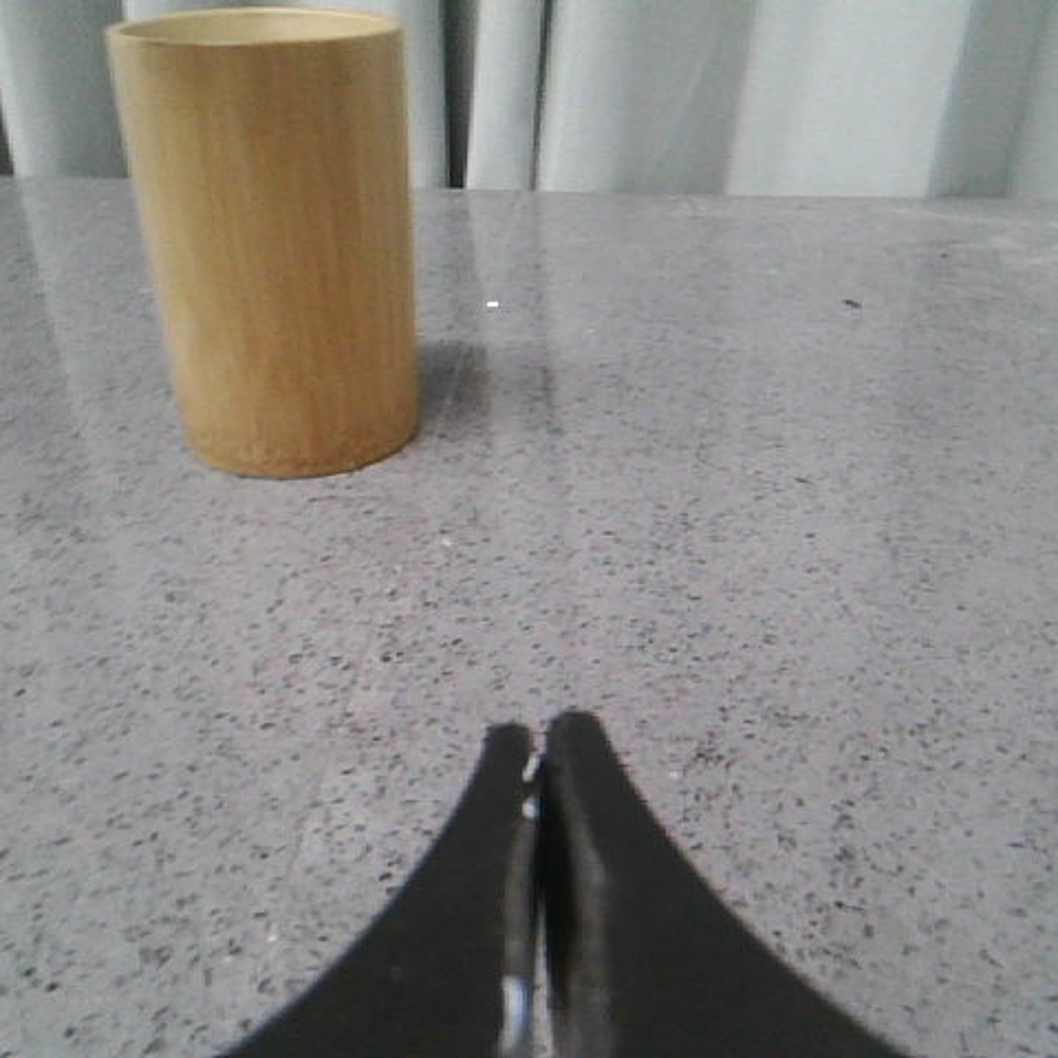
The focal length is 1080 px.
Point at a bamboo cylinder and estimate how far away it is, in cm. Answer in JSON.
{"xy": [272, 241], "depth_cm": 30.4}
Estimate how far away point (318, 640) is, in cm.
27.3
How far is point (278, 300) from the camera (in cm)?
31.3
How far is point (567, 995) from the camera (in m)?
0.088
